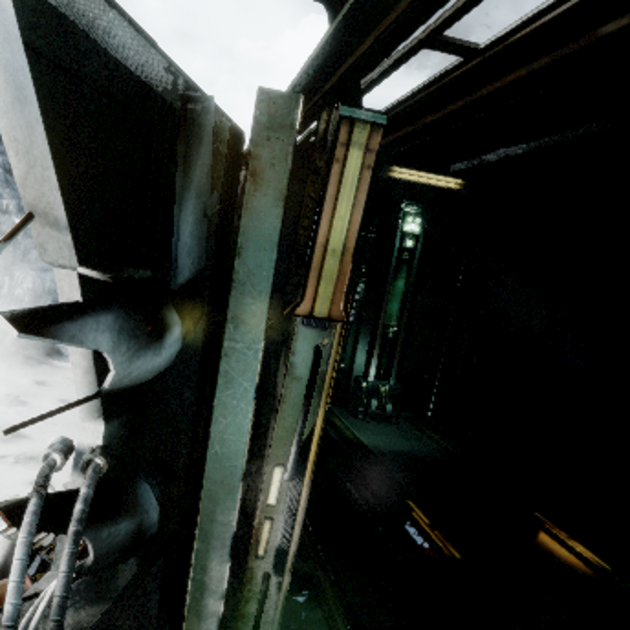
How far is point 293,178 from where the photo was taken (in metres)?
10.7

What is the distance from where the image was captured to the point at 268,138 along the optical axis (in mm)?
1993

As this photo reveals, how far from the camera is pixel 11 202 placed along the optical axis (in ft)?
44.9

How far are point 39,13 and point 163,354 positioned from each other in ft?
3.58

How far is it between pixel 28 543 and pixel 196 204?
1.29m

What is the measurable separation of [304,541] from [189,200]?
338cm

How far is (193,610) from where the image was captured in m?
2.12

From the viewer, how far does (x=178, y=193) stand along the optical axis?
6.63 ft

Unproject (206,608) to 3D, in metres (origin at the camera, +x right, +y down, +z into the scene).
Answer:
(-0.43, 1.15, 2.12)

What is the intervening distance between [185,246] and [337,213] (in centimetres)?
61

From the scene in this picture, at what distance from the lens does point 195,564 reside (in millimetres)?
2098

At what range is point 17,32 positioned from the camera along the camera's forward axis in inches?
53.4

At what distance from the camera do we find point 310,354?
1.97 m

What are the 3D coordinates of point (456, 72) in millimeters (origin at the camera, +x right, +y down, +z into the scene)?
(939, -1617, 4351)

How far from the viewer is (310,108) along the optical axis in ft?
7.41

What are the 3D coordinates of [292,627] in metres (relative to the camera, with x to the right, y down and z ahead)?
(-0.15, 1.94, 3.41)

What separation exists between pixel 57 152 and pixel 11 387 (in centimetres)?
783

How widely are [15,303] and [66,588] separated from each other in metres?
11.9
